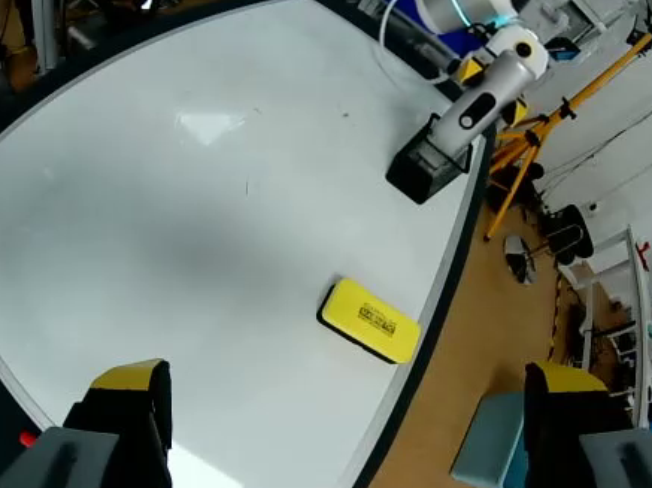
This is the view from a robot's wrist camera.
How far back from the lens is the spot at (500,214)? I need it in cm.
167.1 centimeters
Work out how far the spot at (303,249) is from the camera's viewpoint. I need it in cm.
34.4 centimeters
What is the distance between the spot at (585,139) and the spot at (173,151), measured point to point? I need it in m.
2.714 meters
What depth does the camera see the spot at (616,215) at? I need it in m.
1.919 meters
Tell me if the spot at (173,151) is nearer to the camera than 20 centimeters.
No
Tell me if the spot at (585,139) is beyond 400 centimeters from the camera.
No
